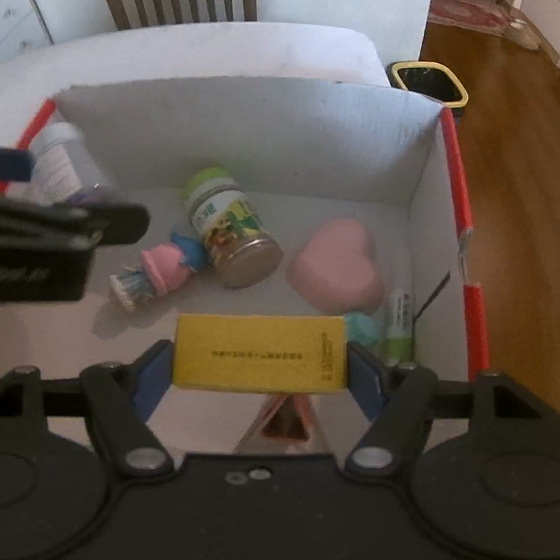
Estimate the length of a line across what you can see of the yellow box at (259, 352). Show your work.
True size ≈ 2.8 cm
Edges: (259, 394), (260, 316)
Size in pixels = √((260 - 259)² + (394 - 316)²) = 78 px
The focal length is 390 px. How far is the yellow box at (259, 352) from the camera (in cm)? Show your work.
Depth = focal length · true size / size in pixels = 390 · 2.8 / 78 = 14.0 cm
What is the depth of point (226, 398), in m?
0.24
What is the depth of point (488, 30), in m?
1.77
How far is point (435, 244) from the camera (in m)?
0.21
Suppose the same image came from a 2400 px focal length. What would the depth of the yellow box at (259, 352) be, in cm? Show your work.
Depth = focal length · true size / size in pixels = 2400 · 2.8 / 78 = 86.2 cm
